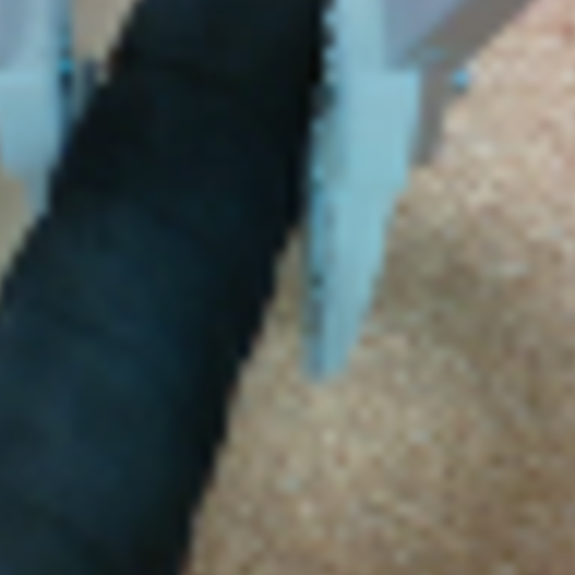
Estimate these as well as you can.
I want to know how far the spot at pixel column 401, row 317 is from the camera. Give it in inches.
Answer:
approx. 12.2in
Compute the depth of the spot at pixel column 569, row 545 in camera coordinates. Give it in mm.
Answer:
approx. 272mm
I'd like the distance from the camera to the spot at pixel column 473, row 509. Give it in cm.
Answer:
approx. 28.0cm
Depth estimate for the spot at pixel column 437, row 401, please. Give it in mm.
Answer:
approx. 296mm
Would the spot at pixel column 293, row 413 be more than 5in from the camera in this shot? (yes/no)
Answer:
yes
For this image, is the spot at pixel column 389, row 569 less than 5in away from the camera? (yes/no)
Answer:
no
